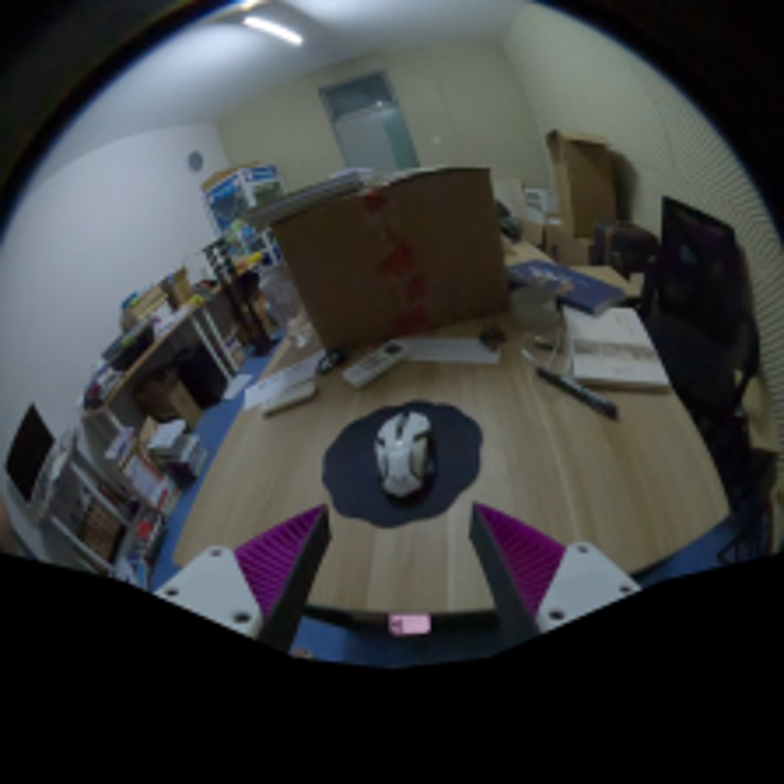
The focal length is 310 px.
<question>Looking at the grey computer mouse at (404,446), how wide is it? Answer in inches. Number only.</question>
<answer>2.5</answer>
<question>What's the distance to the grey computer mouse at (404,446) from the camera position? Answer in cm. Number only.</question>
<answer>35.5</answer>
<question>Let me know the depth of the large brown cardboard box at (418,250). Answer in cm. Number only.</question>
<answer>52.1</answer>
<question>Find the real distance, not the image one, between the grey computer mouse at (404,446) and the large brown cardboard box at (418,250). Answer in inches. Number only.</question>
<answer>14.4</answer>
